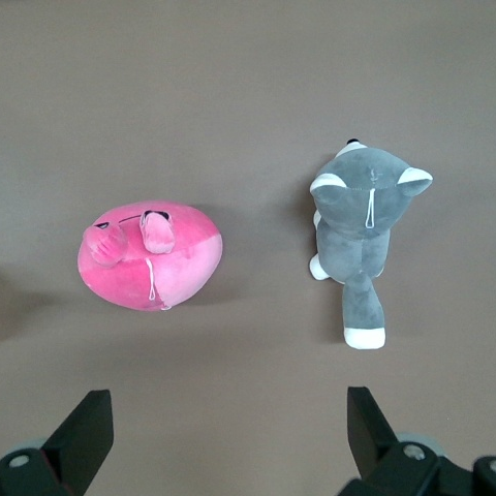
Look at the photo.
What's the lateral misalignment of the grey husky plush relative to the jaws? No need to be exact.
Should be 137 millimeters to the right.
Tell me how to nudge the arm so it's aiming right at the pink toy near <149, 253>. No need to be exact.
Translate 110 millimeters to the left and 20 millimeters up.
Along the approach direction, how far is the pink toy near <149, 253> past the fingertips? No need to be exact.
The pink toy near <149, 253>: 303 millimeters.
Does the TCP fall short of the grey husky plush after 700 millimeters along its heading? Write 1 for yes and 0 for no.
0
